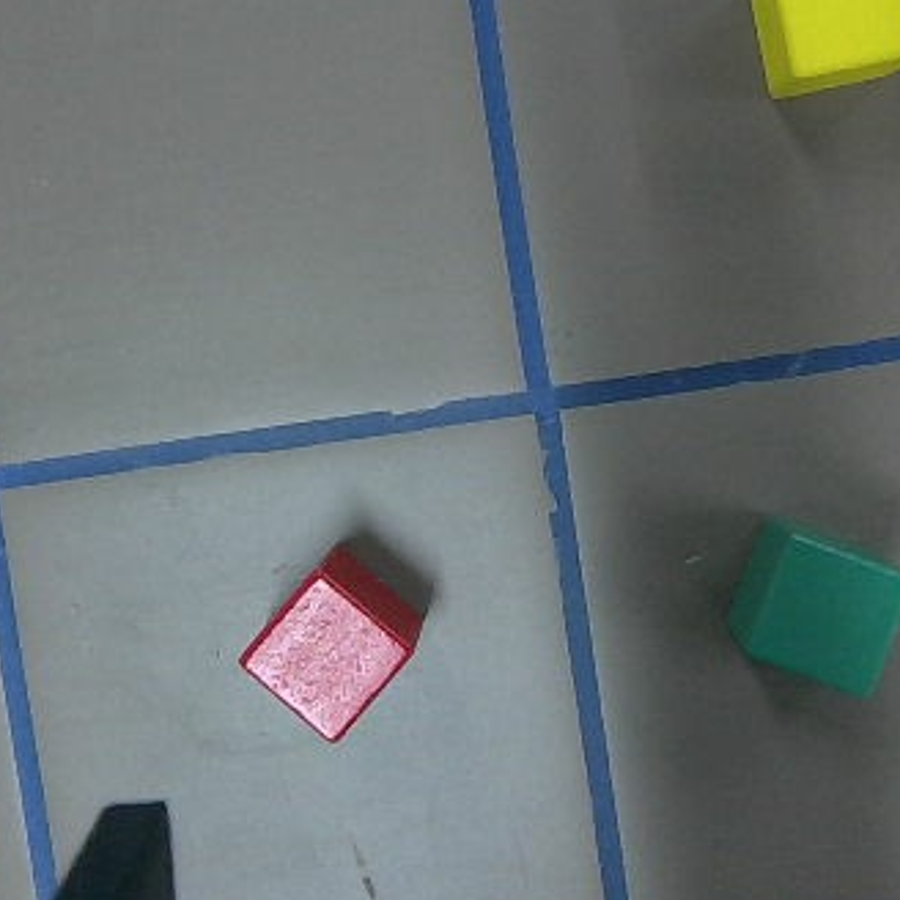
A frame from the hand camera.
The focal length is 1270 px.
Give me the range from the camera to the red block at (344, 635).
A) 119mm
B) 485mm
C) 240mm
B) 485mm

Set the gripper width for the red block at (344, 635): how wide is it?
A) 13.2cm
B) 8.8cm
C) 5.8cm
C) 5.8cm

